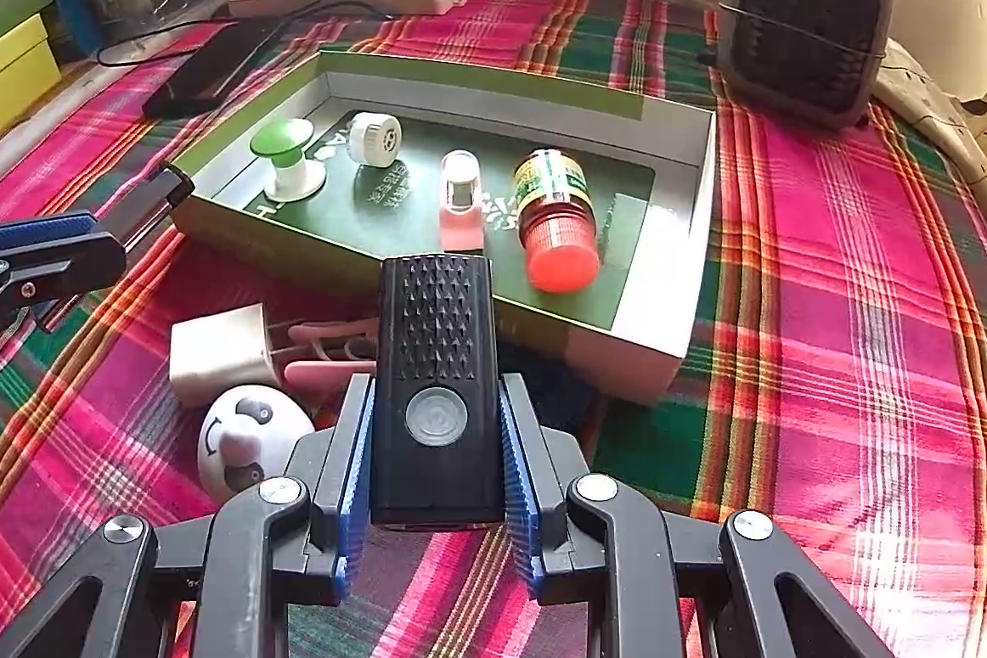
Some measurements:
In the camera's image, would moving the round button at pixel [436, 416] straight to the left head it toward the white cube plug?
yes

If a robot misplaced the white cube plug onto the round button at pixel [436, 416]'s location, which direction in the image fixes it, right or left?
left

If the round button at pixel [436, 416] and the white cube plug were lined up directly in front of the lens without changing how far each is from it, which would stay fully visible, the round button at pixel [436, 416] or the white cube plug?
the round button

